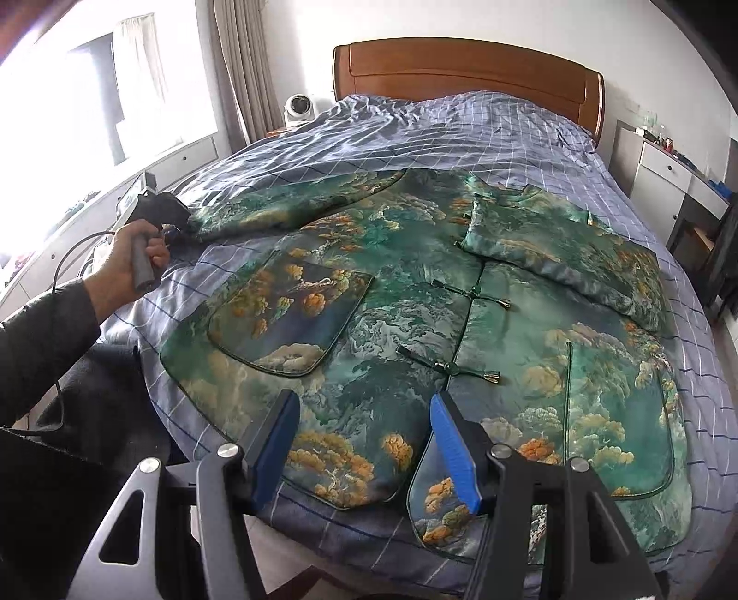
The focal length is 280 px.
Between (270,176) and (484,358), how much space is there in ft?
1.92

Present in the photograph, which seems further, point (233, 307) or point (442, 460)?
point (233, 307)

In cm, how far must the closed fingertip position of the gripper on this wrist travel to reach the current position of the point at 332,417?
7.9

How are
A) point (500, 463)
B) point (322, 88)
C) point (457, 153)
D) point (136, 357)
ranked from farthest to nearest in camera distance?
point (322, 88) → point (457, 153) → point (136, 357) → point (500, 463)

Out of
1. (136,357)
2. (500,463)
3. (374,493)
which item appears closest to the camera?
(500,463)

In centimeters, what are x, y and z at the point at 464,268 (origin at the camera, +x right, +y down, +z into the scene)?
(10.9, -5.5, 29.7)

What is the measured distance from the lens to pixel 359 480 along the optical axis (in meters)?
0.16

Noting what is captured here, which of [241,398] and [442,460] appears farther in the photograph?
[241,398]

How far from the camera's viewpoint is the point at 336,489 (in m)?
0.16

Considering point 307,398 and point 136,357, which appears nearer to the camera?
point 307,398

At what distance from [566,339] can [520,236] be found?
6.42 inches

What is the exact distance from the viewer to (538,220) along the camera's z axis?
1.123 ft

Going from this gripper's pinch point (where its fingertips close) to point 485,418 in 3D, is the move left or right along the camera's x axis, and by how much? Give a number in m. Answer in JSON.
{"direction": "right", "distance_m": 0.082}

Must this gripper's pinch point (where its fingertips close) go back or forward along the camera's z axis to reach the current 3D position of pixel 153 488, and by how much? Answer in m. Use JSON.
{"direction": "back", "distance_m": 0.079}

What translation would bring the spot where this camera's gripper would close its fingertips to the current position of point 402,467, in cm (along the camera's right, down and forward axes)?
(2.2, 5.9, 3.4)

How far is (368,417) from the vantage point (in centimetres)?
18.9

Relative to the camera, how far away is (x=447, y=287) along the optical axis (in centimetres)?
27.3

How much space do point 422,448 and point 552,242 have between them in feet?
1.01

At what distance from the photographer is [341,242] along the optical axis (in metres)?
0.34

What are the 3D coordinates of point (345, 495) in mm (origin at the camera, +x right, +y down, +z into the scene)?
(-13, 114, 158)

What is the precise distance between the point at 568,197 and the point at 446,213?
15.06 inches

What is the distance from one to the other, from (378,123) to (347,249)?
115.0cm

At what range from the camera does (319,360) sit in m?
0.22

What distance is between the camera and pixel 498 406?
0.593 feet

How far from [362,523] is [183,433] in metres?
0.19

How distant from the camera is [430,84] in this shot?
49.31 inches

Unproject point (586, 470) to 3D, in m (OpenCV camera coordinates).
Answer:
(0.066, 0.045, 0.056)
